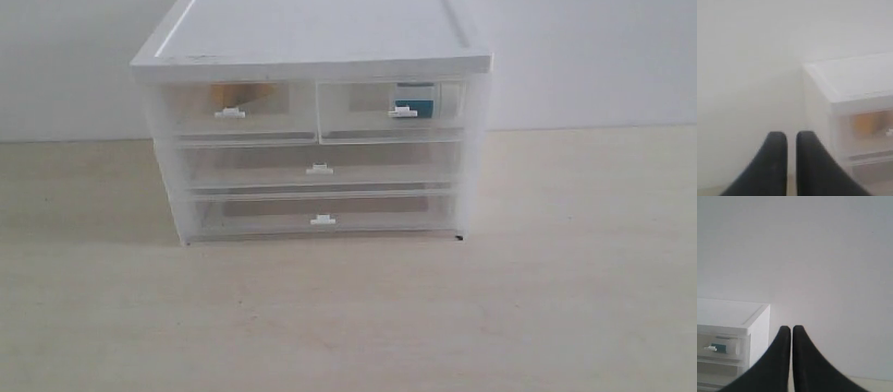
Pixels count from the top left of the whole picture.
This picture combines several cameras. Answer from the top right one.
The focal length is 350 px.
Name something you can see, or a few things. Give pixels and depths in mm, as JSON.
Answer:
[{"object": "sponge", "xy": [867, 122], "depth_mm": 495}]

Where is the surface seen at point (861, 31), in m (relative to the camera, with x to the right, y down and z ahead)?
(0.132, -0.133, 0.698)

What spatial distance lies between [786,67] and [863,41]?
165mm

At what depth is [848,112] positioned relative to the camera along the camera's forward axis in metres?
0.472

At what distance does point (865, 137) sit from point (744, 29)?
12.58 inches

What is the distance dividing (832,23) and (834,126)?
0.271m

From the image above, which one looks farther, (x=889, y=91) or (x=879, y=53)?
(x=879, y=53)

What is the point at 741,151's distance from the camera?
29.82 inches

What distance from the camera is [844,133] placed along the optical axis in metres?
0.494

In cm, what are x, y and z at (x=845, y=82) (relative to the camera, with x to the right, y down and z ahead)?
(7.9, -2.4, 54.8)

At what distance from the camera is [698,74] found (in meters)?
0.694

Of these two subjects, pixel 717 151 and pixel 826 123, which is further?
pixel 717 151

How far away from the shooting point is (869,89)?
1.651ft

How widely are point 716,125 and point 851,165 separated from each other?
33.2cm

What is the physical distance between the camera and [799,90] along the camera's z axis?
0.727m

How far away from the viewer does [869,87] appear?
51.5 cm

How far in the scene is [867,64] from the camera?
0.652m
